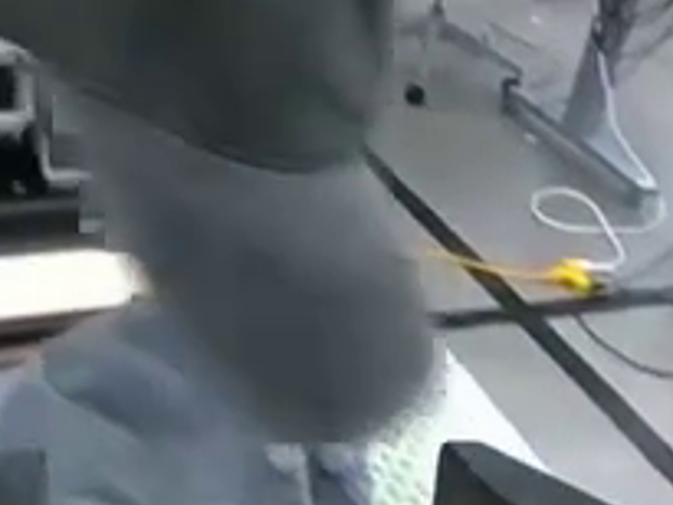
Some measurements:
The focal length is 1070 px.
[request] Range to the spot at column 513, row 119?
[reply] The spot at column 513, row 119 appears at a camera distance of 3.93 metres.
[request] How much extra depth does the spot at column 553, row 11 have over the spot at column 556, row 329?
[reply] The spot at column 553, row 11 sits deeper in the scene than the spot at column 556, row 329, by 2.21 metres.
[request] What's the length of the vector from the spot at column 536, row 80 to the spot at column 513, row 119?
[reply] A straight line from the spot at column 536, row 80 to the spot at column 513, row 119 would be 0.33 metres long.
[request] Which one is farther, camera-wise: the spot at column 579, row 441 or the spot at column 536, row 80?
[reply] Of the spot at column 579, row 441 and the spot at column 536, row 80, the camera is farther from the spot at column 536, row 80.
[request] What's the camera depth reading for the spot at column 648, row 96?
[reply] The depth of the spot at column 648, row 96 is 4.32 metres.
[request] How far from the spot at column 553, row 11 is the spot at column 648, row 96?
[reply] Measured in 3D, the distance from the spot at column 648, row 96 to the spot at column 553, row 11 is 0.83 metres.
